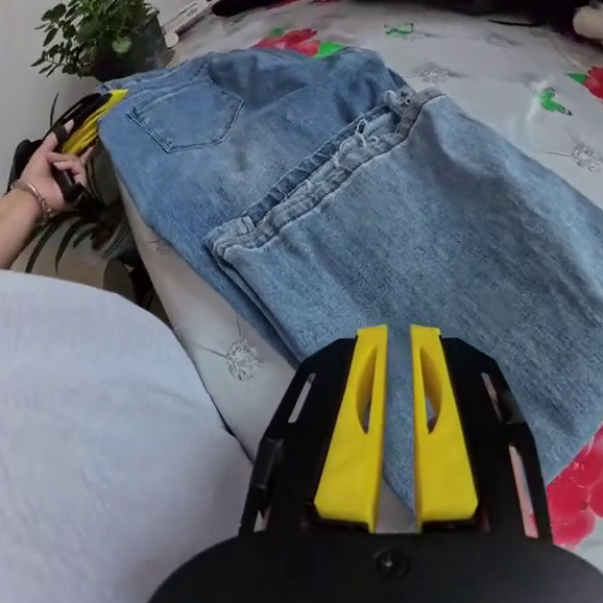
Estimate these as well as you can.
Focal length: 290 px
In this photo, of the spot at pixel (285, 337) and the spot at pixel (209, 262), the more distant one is the spot at pixel (209, 262).
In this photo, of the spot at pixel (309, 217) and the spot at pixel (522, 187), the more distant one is the spot at pixel (309, 217).
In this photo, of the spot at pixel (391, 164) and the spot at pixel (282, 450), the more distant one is the spot at pixel (391, 164).
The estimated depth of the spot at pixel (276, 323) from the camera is 22 centimetres.
